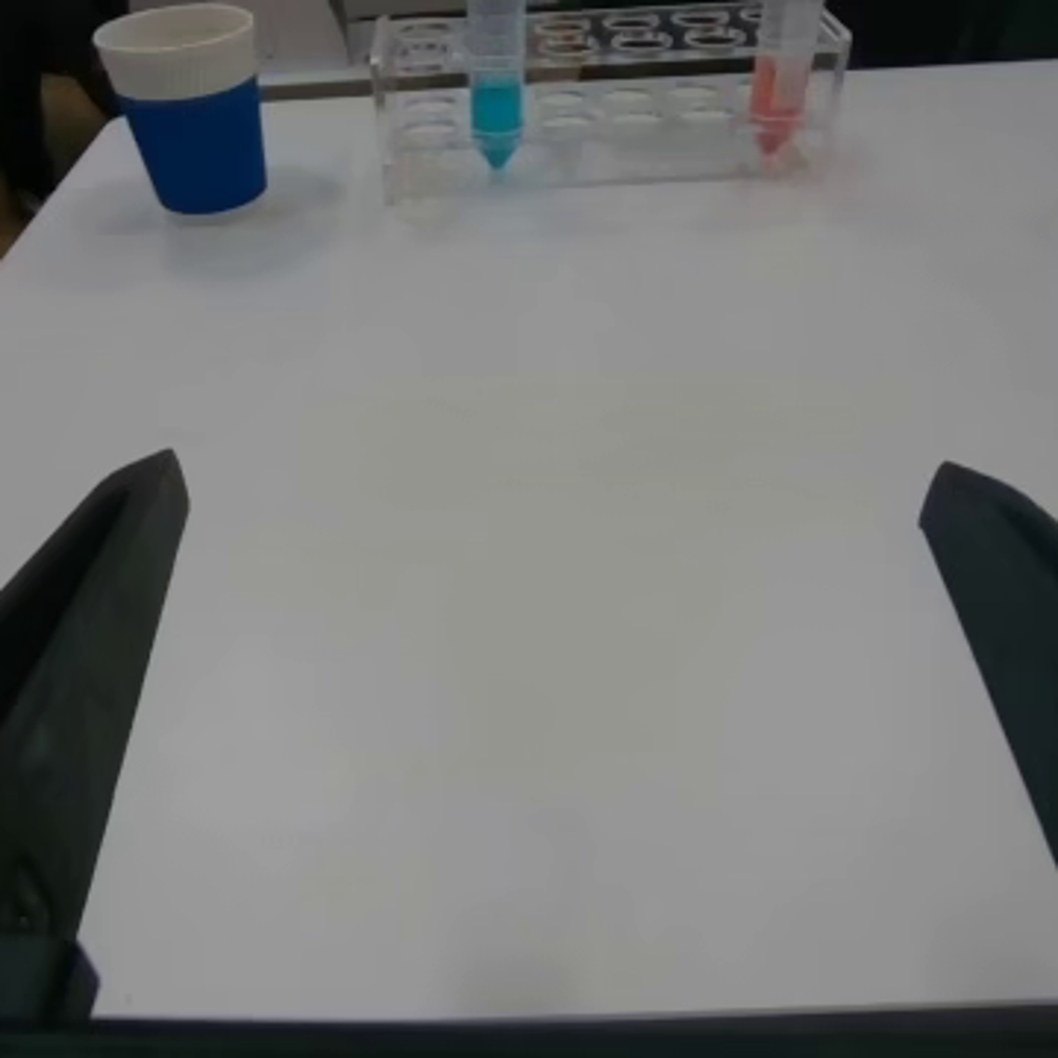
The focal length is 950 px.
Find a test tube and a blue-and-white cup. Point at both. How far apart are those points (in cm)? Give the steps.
Test tube: pixel (498, 107), depth: about 48.6 cm
Blue-and-white cup: pixel (177, 54), depth: about 43.4 cm
Difference across the image: about 14.9 cm
Depth difference = 48.6 - 43.4 = 5.2 cm
Straight-line distance = sqrt(difference across the image^2 + depth difference^2) = sqrt(14.9^2 + 5.2^2) = 15.8 cm
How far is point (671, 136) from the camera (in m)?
0.512
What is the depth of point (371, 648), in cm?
28.6
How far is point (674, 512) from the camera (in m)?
0.323
